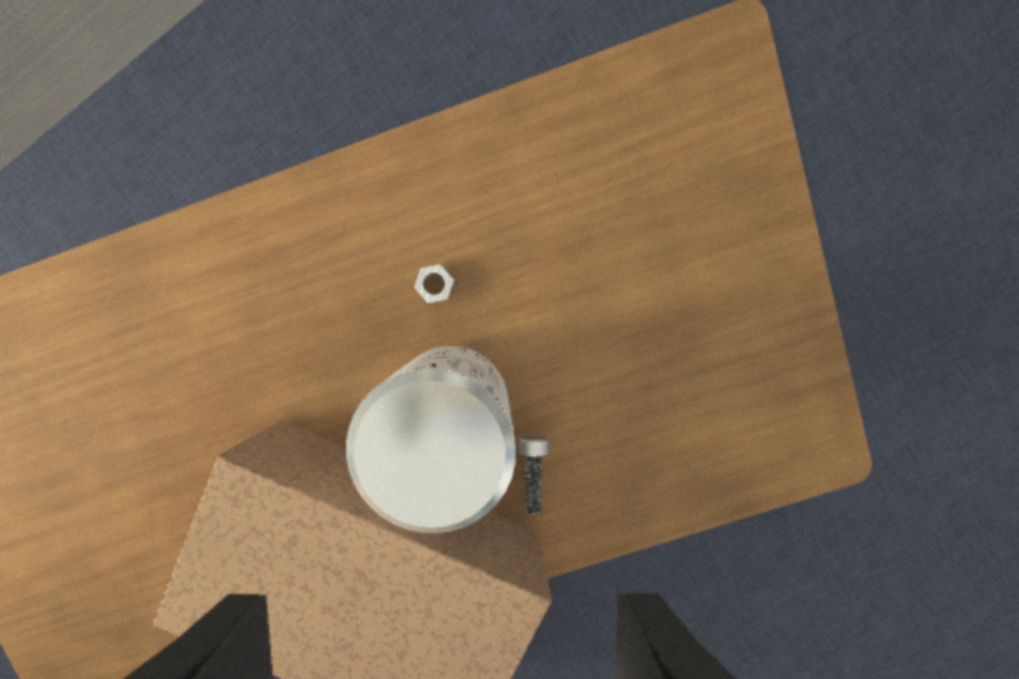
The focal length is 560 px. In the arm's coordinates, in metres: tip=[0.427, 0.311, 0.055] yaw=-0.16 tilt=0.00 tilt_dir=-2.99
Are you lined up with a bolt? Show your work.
Bolt: pixel (532, 469)
Where the gripper would land: (466, 482)
Gap right in the picture ≈ 0.034 m
Gap up in the picture ≈ -0.028 m (measured parallel to the ground, though from here the point appears above the landing spot)
Picture right, in the arm's axes = (cos(yaw), sin(yaw)) = (cos(-0.16), sin(-0.16)) = (0.987, -0.159)
Picture up, in the arm's axes = (-sin(yaw), cos(yaw)) = (0.159, 0.987)
Move = gap right × picture right + gap up × picture up = 0.034 × (0.987, -0.159) + (-0.028) × (0.159, 0.987) = (0.029, -0.033) m
Goal = tip + move = (0.427, 0.311) + (0.029, -0.033) = (0.456, 0.278) m
Distance to move = √(0.029² + (-0.033)²) = 0.044 m
Lined up (within 0.02 m)? 0.044 ≥ 0.02, so no
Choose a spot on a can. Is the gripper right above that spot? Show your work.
Can: pixel (434, 442)
Where the gripper would land: (466, 482)
Gap right in the picture ≈ -0.012 m
Gap up in the picture ≈ 0.016 m
Picture right, in the arm's axes = (cos(yaw), sin(yaw)) = (cos(-0.16), sin(-0.16)) = (0.987, -0.159)
Picture up, in the arm's axes = (-sin(yaw), cos(yaw)) = (0.159, 0.987)
Move = gap right × picture right + gap up × picture up = -0.012 × (0.987, -0.159) + 0.016 × (0.159, 0.987) = (-0.009, 0.018) m
Goal = tip + move = (0.427, 0.311) + (-0.009, 0.018) = (0.418, 0.329) m
Distance to move = √((-0.009)² + 0.018²) = 0.02012 m
Lined up (within 0.02 m)? 0.02012 ≥ 0.02, so no
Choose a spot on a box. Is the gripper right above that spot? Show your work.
Box: pixel (362, 587)
Where the gripper would land: (466, 482)
Gap right in the picture ≈ -0.052 m
Gap up in the picture ≈ -0.065 m
Picture right, in the arm's axes = (cos(yaw), sin(yaw)) = (cos(-0.16), sin(-0.16)) = (0.987, -0.159)
Picture up, in the arm's axes = (-sin(yaw), cos(yaw)) = (0.159, 0.987)
Move = gap right × picture right + gap up × picture up = -0.052 × (0.987, -0.159) + (-0.065) × (0.159, 0.987) = (-0.062, -0.056) m
Goal = tip + move = (0.427, 0.311) + (-0.062, -0.056) = (0.365, 0.255) m
Distance to move = √((-0.062)² + (-0.056)²) = 0.084 m
Lined up (within 0.02 m)? 0.084 ≥ 0.02, so no
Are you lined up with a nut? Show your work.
Nut: pixel (425, 275)
Where the gripper would land: (466, 482)
Gap right in the picture ≈ -0.027 m
Gap up in the picture ≈ 0.084 m
Picture right, in the arm's axes = (cos(yaw), sin(yaw)) = (cos(-0.16), sin(-0.16)) = (0.987, -0.159)
Picture up, in the arm's axes = (-sin(yaw), cos(yaw)) = (0.159, 0.987)
Move = gap right × picture right + gap up × picture up = -0.027 × (0.987, -0.159) + 0.084 × (0.159, 0.987) = (-0.013, 0.087) m
Goal = tip + move = (0.427, 0.311) + (-0.013, 0.087) = (0.414, 0.398) m
Distance to move = √((-0.013)² + 0.087²) = 0.088 m
Lined up (within 0.02 m)? 0.088 ≥ 0.02, so no
